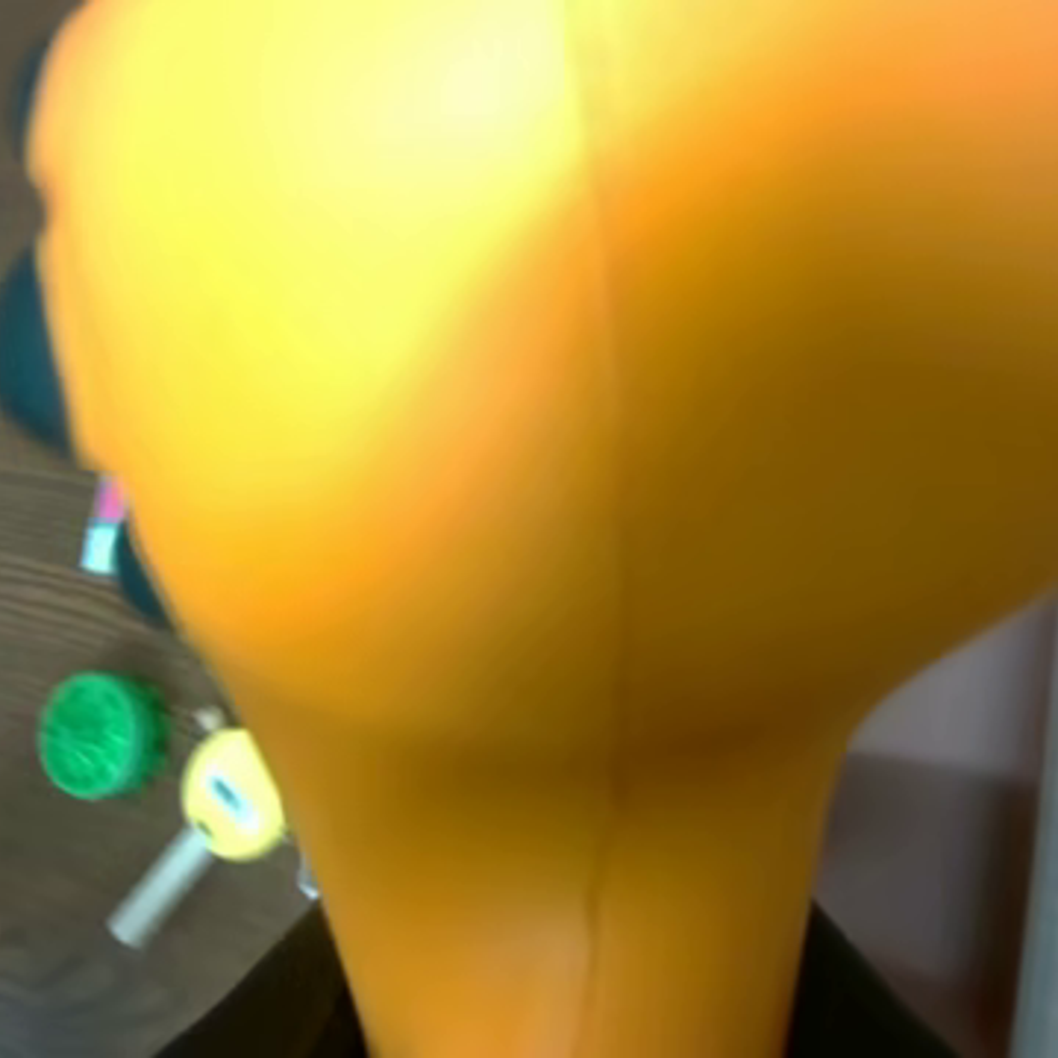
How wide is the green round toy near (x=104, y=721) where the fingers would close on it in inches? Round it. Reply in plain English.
A grasp on the green round toy near (x=104, y=721) requires a jaw opening of about 2 inches.
